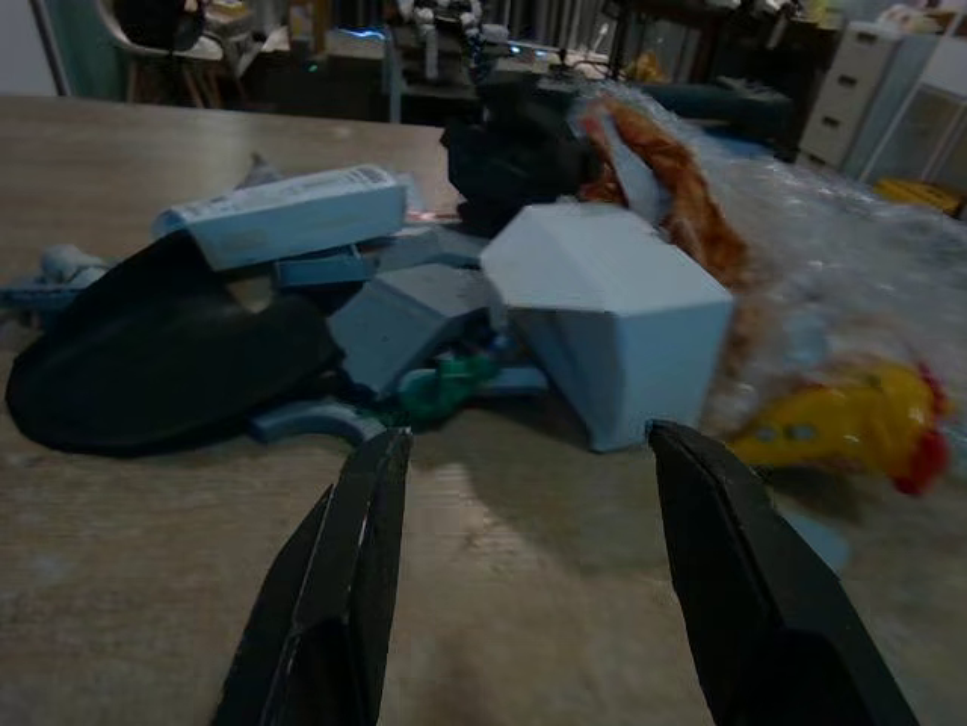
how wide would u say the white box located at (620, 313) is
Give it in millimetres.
68

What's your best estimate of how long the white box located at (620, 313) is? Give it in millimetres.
107

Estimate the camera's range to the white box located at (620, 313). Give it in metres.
0.195

